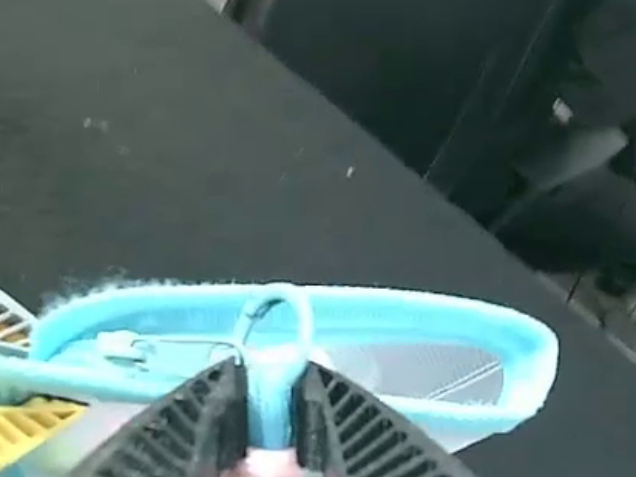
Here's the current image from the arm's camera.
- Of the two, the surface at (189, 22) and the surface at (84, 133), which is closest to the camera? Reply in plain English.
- Going with the surface at (84, 133).
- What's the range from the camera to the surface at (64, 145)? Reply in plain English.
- Its depth is about 439 millimetres.
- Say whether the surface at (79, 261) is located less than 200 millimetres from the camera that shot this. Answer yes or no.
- no
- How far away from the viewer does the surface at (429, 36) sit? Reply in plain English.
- I'd say 742 millimetres.
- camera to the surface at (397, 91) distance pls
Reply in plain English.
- The surface at (397, 91) sits about 798 millimetres away.
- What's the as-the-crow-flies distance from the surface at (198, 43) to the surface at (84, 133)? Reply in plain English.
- roughly 142 millimetres
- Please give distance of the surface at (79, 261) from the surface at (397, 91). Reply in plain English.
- roughly 501 millimetres
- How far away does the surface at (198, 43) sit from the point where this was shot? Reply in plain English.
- It's roughly 551 millimetres from the lens.
